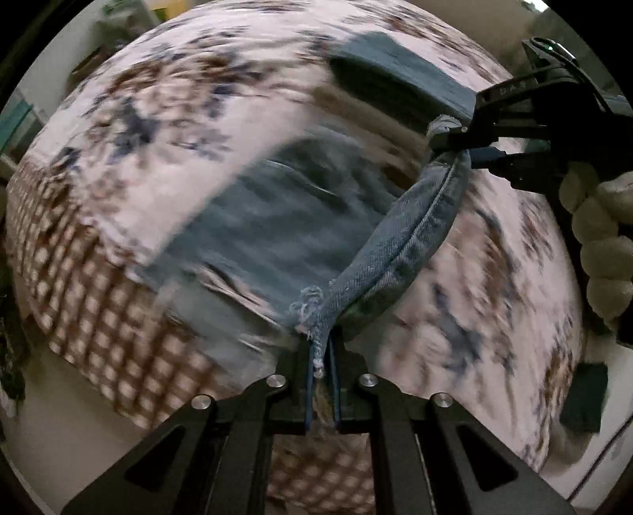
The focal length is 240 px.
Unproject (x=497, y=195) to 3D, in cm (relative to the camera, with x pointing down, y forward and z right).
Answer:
(-16.1, 41.1, 39.9)

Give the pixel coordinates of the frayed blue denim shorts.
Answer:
[285,226]

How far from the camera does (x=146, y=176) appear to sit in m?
0.255

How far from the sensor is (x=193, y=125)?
0.281 metres

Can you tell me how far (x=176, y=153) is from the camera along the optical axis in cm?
26.9

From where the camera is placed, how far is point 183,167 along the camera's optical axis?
0.881 ft

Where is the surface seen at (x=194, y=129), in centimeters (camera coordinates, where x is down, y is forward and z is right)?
(-20.4, 28.0, -18.0)

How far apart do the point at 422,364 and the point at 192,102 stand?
21.26 inches

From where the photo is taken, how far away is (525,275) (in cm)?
40.0

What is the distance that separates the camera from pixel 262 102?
0.308m

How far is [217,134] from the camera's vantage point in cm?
28.5

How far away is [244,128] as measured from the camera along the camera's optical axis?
294mm

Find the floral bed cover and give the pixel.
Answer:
[158, 119]
